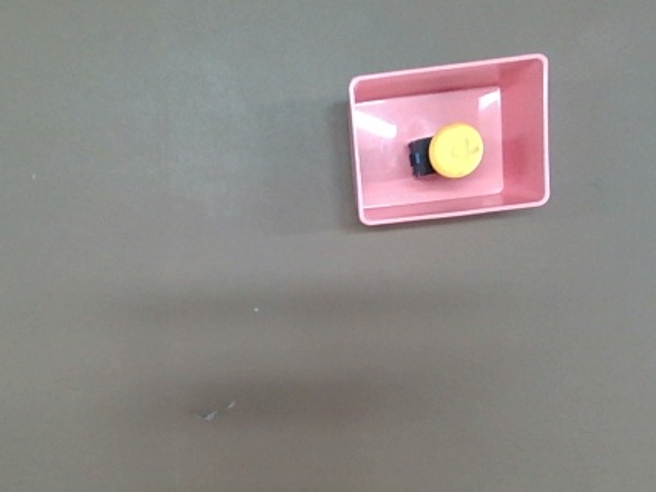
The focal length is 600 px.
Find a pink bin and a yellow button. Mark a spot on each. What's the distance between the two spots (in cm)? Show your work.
Pink bin: pixel (449, 213), depth ≈ 45.7 cm
Yellow button: pixel (459, 148), depth ≈ 43.5 cm
Offset across the image ≈ 4.3 cm
Depth offset = 45.7 - 43.5 = 2.2 cm
Total distance = √(offset across the image² + depth offset²) = √(4.3² + 2.2²) = 4.8 cm
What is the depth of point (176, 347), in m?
0.558
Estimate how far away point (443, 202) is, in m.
0.507
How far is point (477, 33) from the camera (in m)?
0.491
